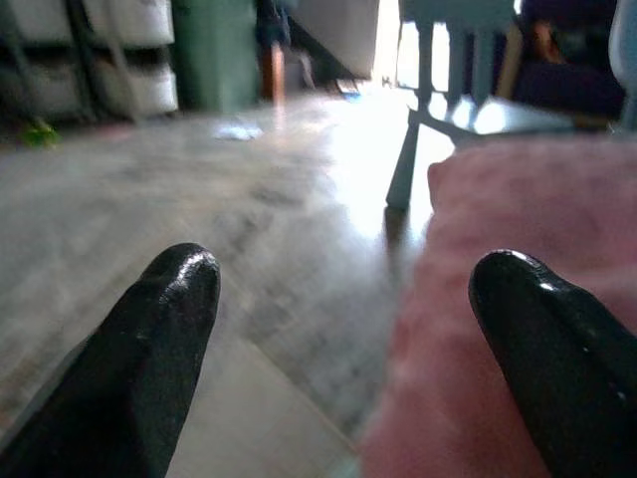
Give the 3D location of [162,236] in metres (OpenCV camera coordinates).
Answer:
(-0.378, -0.012, 0.972)

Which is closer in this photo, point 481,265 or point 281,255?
point 481,265

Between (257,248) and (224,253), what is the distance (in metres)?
0.07

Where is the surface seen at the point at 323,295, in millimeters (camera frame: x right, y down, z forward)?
(6, 107, 810)

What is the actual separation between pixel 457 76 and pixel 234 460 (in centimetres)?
96.3

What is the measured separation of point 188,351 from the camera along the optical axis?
82 millimetres

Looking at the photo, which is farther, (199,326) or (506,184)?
(506,184)

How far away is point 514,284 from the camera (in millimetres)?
88

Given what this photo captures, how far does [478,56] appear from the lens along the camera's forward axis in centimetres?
103.0

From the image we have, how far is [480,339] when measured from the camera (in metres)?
0.09

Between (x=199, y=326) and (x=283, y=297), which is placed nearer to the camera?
(x=199, y=326)

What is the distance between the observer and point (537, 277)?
3.33 inches

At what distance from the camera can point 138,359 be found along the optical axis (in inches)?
2.40

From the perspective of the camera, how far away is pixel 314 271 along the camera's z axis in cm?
87.5

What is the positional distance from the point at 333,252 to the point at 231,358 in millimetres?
368

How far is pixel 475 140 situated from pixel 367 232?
1.123 feet

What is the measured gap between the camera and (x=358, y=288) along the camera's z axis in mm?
832
